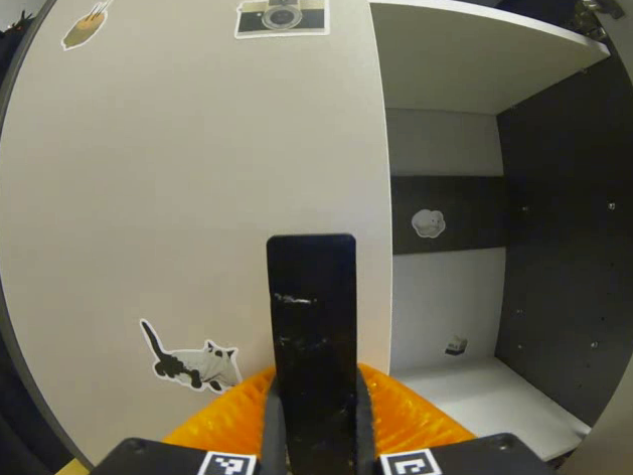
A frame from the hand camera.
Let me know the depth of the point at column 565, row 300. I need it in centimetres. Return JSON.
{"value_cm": 30.3}
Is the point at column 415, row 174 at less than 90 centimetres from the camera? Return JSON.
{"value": true}
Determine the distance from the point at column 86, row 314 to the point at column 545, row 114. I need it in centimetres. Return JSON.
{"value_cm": 50.6}
